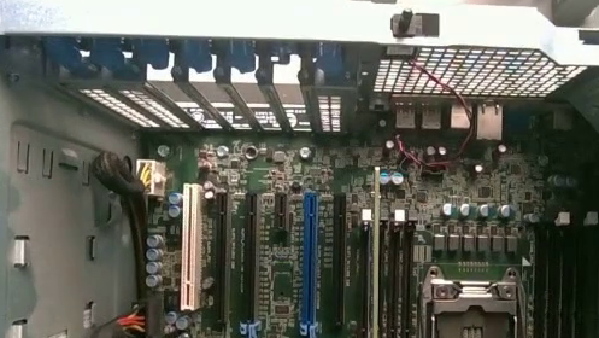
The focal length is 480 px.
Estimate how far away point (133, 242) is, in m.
0.330
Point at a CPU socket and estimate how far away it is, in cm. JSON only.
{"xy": [474, 321], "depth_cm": 33.7}
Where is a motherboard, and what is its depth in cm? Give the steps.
Position in the image: (332, 271)
Edge pixels: (164, 302), (594, 301)
Apparent size = √((594 - 164)² + (302 - 301)²) = 430 px
True size ≈ 30.6 cm
Depth = focal length × true size / apparent size = 480 × 30.6 / 430 = 34.2 cm
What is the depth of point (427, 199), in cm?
34.0
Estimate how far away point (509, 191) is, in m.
0.342
